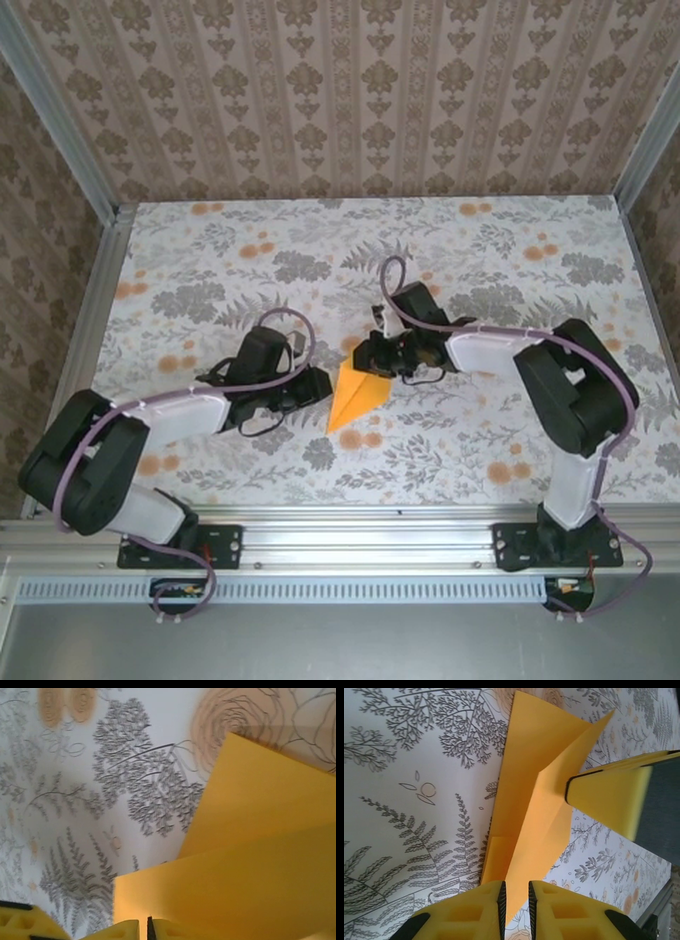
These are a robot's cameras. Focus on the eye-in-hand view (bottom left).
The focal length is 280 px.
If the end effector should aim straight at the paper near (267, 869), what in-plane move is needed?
4 centimeters right; 3 centimeters up

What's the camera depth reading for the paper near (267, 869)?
8 centimeters

